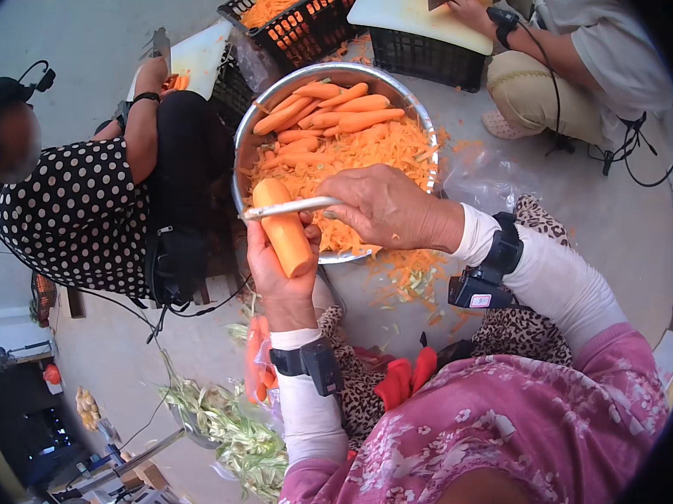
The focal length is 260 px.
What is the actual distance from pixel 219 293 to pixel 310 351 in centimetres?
72.6

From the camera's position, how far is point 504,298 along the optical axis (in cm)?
22.5

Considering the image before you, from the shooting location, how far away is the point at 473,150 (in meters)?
0.628

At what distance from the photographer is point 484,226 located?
0.208m

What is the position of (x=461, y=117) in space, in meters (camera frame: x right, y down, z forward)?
(0.401, -0.412, 0.658)

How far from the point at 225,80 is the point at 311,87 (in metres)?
0.323

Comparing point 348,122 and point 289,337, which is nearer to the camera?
point 289,337

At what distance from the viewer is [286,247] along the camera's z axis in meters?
0.276

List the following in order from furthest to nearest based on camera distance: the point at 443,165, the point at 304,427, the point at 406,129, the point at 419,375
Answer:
the point at 443,165, the point at 406,129, the point at 419,375, the point at 304,427

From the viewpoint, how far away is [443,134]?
0.667 meters

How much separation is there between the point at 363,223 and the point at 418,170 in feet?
1.281

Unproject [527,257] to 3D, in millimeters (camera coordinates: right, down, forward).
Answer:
(184, 7, 197)

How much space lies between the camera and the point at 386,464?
17.7cm

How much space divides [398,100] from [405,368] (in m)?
0.653

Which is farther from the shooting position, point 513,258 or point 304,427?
point 304,427

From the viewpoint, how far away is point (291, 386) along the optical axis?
28.6 cm

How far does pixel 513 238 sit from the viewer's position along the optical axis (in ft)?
0.662

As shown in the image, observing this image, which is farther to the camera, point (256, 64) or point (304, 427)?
point (256, 64)

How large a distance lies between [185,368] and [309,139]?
1.093 metres

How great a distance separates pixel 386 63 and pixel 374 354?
903mm

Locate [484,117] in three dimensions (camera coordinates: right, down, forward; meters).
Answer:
(0.463, -0.404, 0.617)

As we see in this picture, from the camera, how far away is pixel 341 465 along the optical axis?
23.1 centimetres

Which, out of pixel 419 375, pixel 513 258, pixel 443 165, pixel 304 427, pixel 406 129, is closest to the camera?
pixel 513 258
